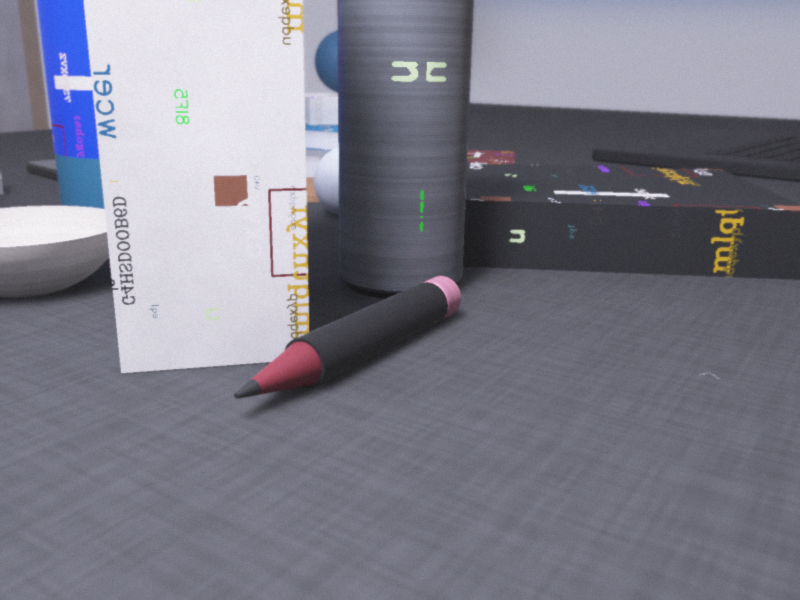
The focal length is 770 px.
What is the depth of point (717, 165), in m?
0.681
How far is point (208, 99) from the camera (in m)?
0.216
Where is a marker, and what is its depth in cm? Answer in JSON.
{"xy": [355, 338], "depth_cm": 23.4}
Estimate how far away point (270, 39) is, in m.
0.216
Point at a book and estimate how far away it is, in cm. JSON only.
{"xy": [628, 221], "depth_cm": 35.0}
